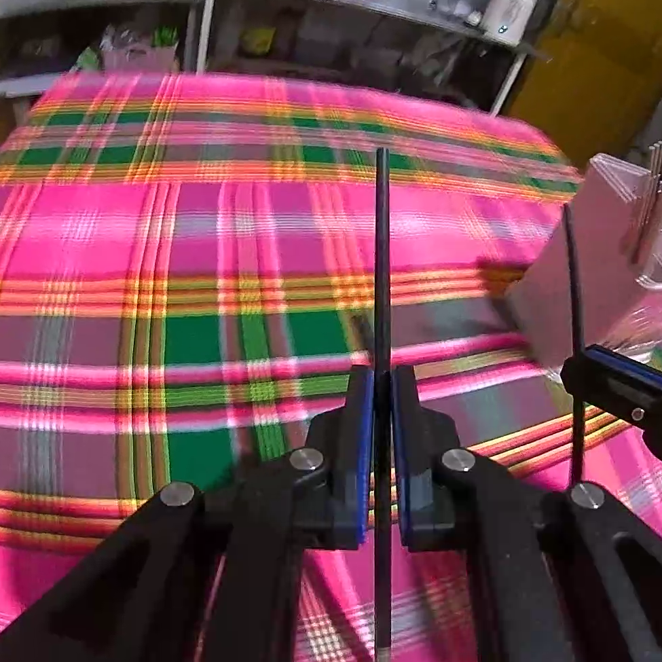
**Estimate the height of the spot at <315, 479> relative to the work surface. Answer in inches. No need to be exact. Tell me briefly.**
It's 5 in up.

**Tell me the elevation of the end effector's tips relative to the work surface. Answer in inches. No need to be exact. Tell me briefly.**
The drop is 4 in.

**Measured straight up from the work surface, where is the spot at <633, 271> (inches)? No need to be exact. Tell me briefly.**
It's 4 in up.

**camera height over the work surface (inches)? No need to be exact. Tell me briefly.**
The camera is at 9 in.

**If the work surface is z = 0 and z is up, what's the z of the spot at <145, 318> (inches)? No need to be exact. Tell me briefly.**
Its height is 0 in.

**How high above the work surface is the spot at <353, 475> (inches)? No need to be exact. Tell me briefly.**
Its height is 5 in.

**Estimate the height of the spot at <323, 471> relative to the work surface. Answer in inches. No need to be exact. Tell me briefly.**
Its height is 5 in.

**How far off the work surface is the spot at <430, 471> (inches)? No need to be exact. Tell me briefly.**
It's 6 in up.

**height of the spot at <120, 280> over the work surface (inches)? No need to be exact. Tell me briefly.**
It's 0 in up.

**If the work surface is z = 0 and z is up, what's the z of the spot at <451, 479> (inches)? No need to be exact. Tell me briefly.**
It's 6 in up.

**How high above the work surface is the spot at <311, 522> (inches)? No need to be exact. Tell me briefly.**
Its height is 5 in.

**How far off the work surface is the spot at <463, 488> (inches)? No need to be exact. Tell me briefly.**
It's 6 in up.

